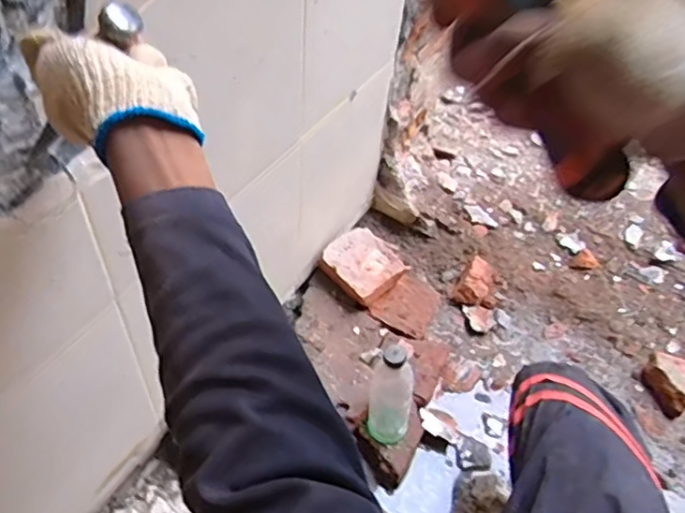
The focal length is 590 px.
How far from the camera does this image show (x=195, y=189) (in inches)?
12.63

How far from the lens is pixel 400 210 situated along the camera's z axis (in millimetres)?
1140

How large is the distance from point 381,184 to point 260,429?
879 millimetres

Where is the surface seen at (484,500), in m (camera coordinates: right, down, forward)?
(0.202, 0.347, 0.856)

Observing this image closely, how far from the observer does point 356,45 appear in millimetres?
880

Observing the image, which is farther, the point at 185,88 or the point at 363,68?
the point at 363,68

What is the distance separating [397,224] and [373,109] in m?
0.254

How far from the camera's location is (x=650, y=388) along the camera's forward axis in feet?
3.234

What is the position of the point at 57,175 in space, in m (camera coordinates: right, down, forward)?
(-0.231, -0.066, 0.465)

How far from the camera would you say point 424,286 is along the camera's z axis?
1069mm

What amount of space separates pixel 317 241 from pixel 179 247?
0.739 meters

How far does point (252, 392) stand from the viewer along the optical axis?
290 mm

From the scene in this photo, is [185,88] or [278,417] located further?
[185,88]

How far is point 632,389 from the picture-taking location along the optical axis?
38.89 inches

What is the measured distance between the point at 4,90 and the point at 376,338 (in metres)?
0.699

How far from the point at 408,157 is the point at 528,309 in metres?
0.354

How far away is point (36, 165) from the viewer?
451mm

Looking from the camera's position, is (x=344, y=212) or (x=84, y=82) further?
(x=344, y=212)

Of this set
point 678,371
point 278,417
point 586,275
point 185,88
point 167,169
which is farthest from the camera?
point 586,275

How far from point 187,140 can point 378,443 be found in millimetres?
634

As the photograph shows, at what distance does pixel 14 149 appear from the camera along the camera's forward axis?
430mm

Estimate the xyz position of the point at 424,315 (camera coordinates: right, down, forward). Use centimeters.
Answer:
(13.9, 10.1, 102.7)

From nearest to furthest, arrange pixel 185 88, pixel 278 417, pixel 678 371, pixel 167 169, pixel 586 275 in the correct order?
pixel 278 417 < pixel 167 169 < pixel 185 88 < pixel 678 371 < pixel 586 275
